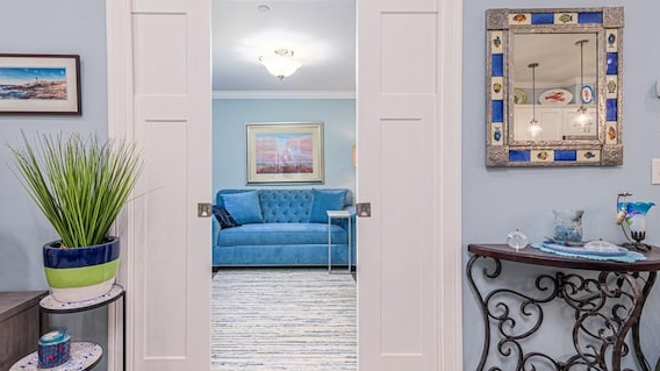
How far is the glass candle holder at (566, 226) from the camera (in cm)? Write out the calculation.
Edges: (568, 210), (568, 242)
Real size ≈ 14.6 cm
Apparent size = 242 − 210 = 32 px
Focal length ≈ 360 px
Distance = focal length × real size / apparent size = 360 × 14.6 / 32 = 164.2 cm
